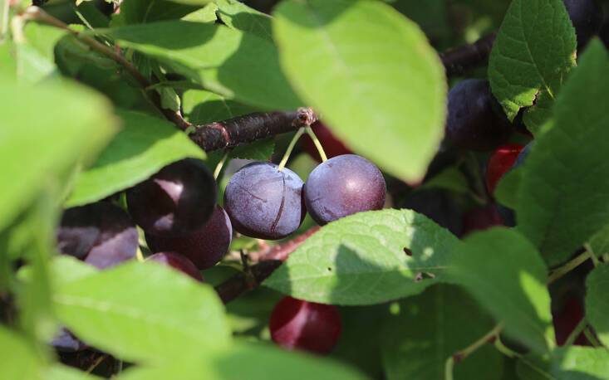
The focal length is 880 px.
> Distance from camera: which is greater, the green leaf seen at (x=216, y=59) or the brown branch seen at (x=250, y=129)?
the brown branch
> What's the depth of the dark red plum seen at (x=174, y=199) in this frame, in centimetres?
approx. 25.7 centimetres
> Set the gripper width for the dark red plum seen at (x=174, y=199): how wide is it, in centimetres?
approx. 2.6 centimetres
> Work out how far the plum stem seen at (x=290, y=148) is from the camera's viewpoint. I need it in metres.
approx. 0.319 metres
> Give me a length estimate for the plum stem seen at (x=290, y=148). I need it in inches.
approx. 0.7 inches
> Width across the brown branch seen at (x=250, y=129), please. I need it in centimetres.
approx. 0.9 centimetres
